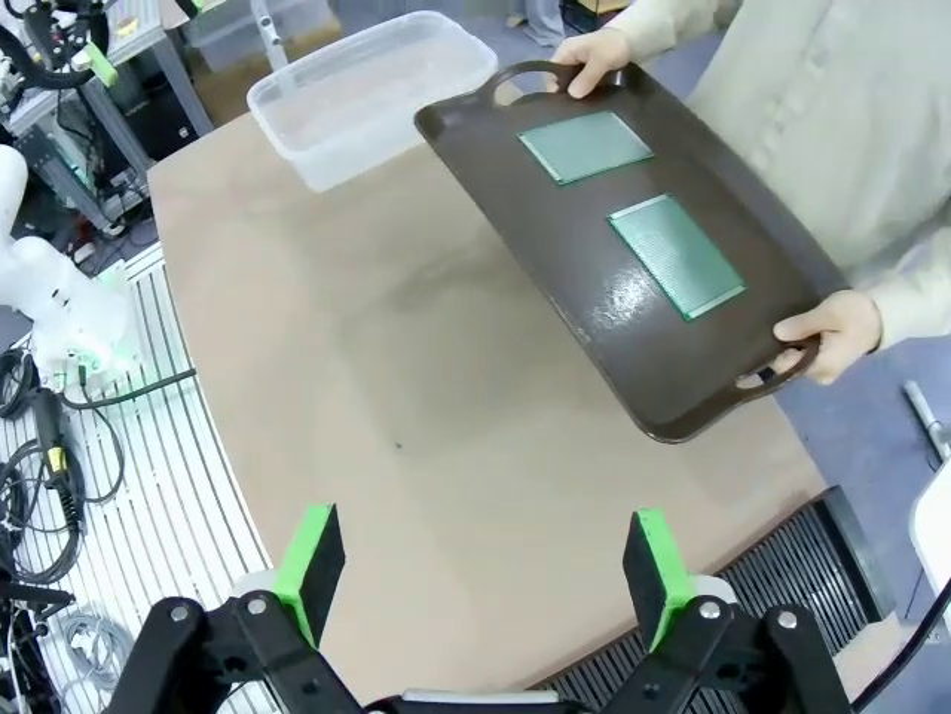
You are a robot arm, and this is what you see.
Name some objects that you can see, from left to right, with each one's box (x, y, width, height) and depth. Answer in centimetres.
1. clear plastic container: [184, 0, 149, 73]; 144.9 cm
2. clear plastic container: [248, 12, 250, 180]; 75.6 cm

